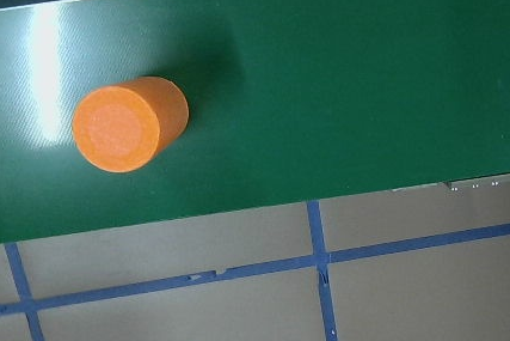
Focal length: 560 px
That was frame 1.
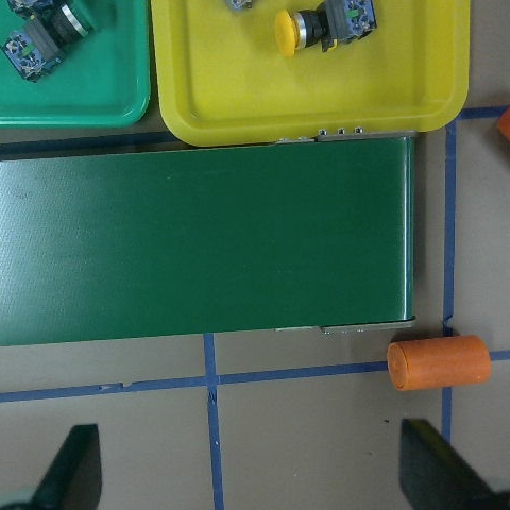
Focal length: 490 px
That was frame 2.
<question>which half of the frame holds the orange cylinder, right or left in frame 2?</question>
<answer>right</answer>
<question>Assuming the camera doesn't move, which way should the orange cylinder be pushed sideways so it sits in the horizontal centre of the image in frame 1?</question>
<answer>right</answer>
